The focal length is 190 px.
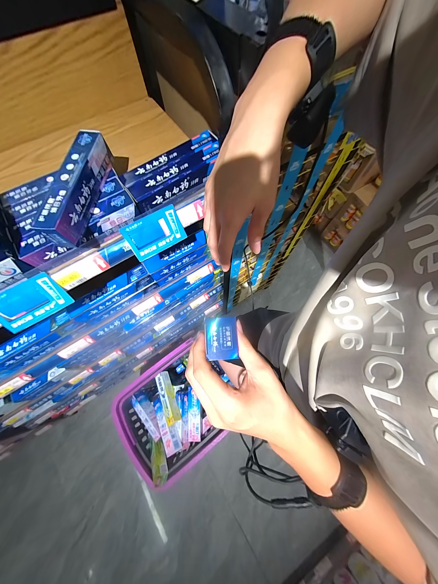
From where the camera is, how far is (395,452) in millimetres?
185

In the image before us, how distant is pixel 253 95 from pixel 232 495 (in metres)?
1.746

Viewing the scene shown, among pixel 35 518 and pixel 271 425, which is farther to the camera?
pixel 35 518

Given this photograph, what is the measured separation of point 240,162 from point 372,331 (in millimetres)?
234

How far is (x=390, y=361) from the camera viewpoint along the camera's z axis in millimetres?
188

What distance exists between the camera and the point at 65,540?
1.015m

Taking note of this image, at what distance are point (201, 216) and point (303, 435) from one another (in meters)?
0.395

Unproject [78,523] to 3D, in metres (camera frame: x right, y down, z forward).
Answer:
(-0.766, 1.260, 1.052)

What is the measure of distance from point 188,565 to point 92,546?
20.23 inches

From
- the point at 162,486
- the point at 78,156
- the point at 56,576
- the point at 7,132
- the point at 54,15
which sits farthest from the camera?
the point at 56,576

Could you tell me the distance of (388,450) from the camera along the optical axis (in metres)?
0.186

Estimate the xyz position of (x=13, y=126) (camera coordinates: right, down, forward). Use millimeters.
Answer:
(-437, -354, 413)

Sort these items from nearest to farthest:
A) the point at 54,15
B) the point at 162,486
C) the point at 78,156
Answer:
the point at 78,156, the point at 54,15, the point at 162,486

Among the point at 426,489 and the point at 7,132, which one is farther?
the point at 7,132

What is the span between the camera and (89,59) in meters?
0.396

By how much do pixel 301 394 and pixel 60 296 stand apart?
46.7 cm

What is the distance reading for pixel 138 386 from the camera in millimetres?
913

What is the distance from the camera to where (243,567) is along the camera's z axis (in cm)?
99.2

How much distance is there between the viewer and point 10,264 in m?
0.286

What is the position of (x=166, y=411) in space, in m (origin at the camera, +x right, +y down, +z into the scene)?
(-0.231, 0.530, 0.856)

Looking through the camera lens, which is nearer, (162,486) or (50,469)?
(162,486)

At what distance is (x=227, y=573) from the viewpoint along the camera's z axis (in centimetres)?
100.8
